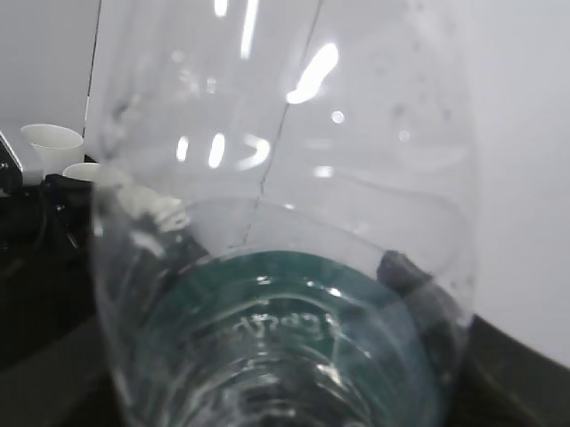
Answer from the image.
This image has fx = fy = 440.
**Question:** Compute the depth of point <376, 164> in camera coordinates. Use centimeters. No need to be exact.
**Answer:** I'd say 44 centimeters.

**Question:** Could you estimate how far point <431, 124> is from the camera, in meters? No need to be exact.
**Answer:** Depth: 0.41 meters.

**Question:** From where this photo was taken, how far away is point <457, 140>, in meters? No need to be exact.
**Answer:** The depth is 0.40 meters.

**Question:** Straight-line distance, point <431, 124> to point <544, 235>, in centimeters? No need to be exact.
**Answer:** Close to 14 centimeters.

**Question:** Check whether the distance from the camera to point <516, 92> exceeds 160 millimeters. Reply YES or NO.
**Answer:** YES

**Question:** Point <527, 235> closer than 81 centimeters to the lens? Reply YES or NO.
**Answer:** YES

